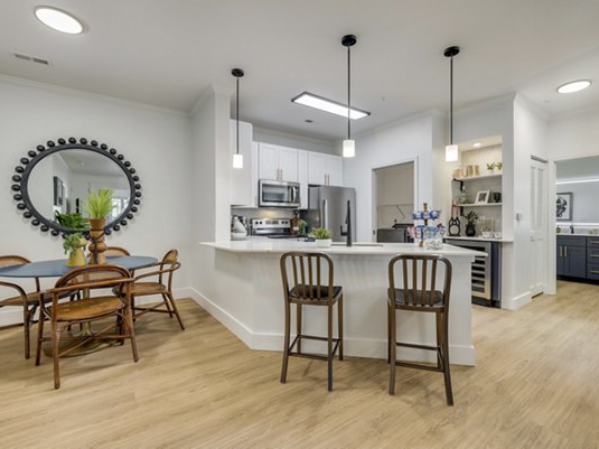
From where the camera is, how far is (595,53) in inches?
112

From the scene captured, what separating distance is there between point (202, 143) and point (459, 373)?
383 centimetres

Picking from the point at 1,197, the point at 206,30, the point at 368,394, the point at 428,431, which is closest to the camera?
the point at 428,431

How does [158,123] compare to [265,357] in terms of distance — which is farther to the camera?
[158,123]

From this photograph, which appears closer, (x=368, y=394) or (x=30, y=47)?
(x=368, y=394)

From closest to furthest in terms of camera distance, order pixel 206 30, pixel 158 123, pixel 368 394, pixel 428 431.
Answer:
pixel 428 431 → pixel 368 394 → pixel 206 30 → pixel 158 123

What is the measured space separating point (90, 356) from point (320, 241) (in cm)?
224

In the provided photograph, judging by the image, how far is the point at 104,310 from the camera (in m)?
2.37

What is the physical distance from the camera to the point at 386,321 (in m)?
2.52

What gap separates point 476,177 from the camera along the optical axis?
4342 millimetres

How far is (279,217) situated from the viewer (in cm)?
532

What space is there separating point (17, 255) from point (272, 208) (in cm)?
332

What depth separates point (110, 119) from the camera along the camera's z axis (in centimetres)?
390

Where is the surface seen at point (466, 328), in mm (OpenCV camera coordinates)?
(1347, 841, 2389)

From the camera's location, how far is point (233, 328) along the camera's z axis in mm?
3085

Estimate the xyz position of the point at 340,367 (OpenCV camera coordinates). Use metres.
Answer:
(0.33, 1.14, 2.36)

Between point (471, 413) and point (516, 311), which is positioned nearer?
point (471, 413)

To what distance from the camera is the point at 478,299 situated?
4105 mm

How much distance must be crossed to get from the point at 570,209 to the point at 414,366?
639 cm

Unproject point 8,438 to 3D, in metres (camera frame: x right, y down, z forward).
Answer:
(-1.58, 1.16, 1.63)

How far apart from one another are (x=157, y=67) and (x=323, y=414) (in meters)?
3.49

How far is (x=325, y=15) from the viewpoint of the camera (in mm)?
2328

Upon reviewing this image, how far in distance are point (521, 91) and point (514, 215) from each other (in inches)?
61.2
